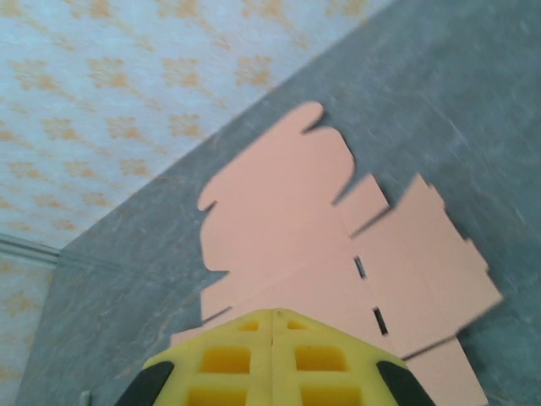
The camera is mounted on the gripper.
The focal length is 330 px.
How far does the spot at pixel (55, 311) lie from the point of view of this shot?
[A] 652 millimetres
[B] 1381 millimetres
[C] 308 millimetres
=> [A] 652 millimetres
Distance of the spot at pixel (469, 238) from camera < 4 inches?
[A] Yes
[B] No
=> [B] No
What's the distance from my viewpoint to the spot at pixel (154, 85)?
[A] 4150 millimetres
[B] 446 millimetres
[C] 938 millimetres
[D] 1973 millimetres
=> [B] 446 millimetres
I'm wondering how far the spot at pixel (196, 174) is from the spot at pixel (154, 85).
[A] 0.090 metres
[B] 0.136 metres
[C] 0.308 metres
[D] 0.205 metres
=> [B] 0.136 metres
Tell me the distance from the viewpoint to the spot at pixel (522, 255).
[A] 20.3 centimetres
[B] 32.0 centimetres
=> [A] 20.3 centimetres
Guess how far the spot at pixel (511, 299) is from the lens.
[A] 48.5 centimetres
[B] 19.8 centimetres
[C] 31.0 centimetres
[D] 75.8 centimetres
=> [B] 19.8 centimetres
